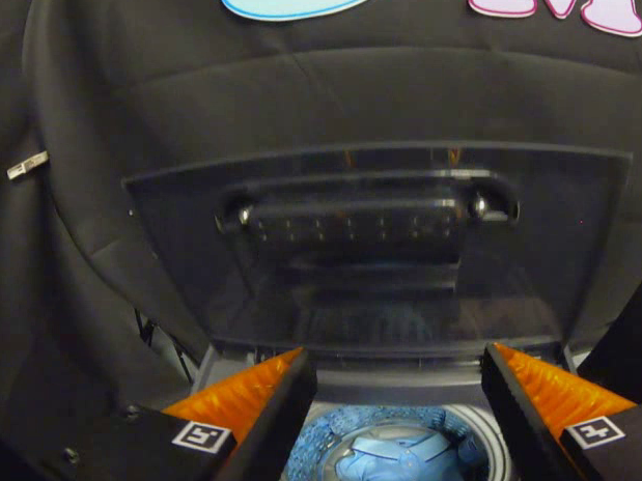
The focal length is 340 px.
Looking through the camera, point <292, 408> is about 119 millimeters away.
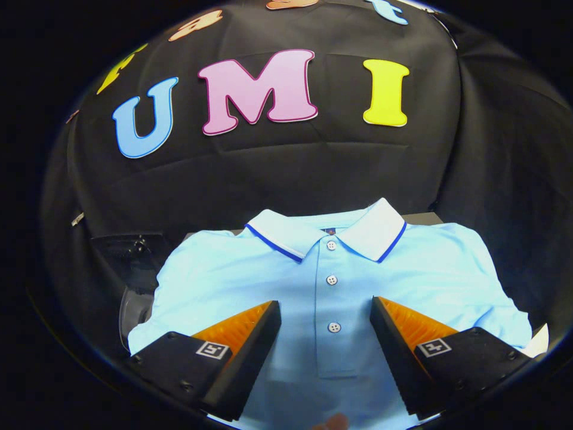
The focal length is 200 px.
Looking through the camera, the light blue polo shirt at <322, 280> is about 161 millimeters away.
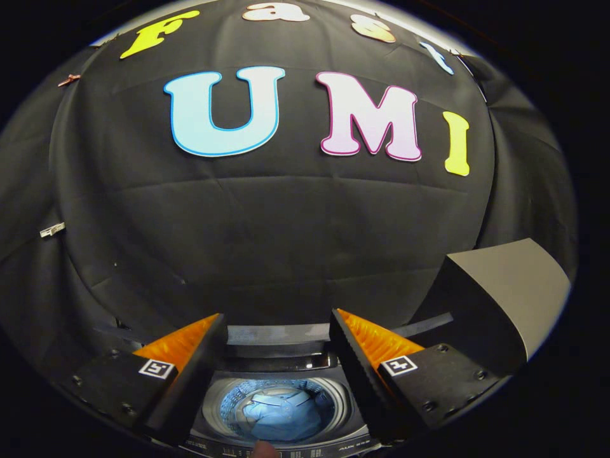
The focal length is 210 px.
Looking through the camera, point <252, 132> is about 461 millimeters away.
